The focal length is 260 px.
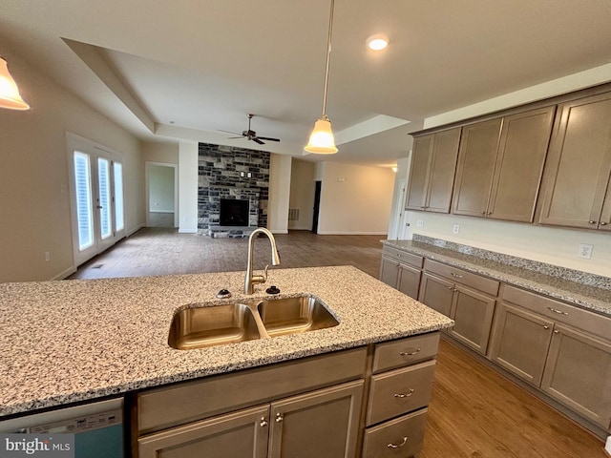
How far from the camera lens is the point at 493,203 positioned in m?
2.66

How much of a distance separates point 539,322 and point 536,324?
39 mm

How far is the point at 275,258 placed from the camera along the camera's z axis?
1.35 meters

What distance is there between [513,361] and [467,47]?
2.58 meters

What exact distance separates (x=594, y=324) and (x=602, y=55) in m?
2.03

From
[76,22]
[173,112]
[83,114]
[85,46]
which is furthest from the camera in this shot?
[173,112]

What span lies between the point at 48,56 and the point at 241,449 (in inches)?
157

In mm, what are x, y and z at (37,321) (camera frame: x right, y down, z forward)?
(-1096, 377, 1059)

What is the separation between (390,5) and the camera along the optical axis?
1.66m

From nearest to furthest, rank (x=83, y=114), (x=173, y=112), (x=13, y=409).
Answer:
(x=13, y=409) < (x=83, y=114) < (x=173, y=112)

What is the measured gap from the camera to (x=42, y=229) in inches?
128

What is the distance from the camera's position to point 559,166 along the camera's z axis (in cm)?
218

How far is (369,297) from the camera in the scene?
153 centimetres

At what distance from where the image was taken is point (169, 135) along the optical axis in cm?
695

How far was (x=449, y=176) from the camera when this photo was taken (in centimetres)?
313

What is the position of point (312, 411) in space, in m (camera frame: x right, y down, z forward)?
(0.03, 0.77, 1.09)

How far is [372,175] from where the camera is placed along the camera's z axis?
970cm

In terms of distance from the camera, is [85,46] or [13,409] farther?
[85,46]

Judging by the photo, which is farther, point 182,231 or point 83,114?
point 182,231

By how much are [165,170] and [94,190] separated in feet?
24.9

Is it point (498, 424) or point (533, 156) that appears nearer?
point (498, 424)

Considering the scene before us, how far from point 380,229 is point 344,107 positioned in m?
6.58

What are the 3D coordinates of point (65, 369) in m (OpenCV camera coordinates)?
(-0.74, 0.43, 0.79)
